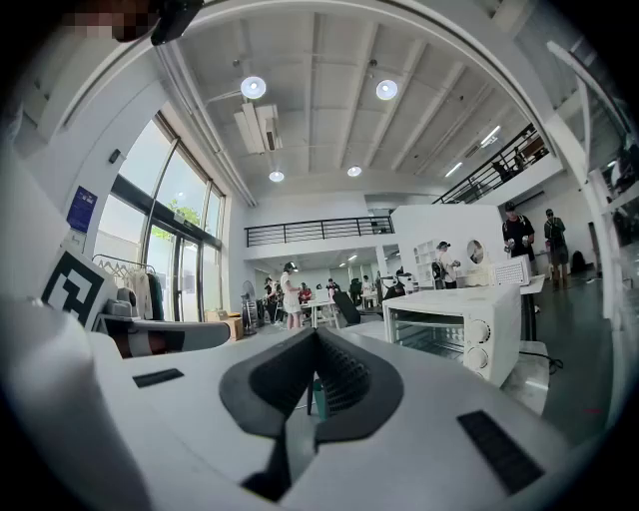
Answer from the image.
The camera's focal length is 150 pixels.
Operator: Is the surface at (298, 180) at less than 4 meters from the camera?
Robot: no
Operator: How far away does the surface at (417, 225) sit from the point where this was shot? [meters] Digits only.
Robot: 4.48
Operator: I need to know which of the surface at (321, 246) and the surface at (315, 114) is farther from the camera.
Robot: surface at (321, 246)
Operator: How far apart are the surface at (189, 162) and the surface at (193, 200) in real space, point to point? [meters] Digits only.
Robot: 1.08
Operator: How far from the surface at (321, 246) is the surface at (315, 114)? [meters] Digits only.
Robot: 4.54
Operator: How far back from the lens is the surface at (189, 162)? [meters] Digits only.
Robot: 3.00
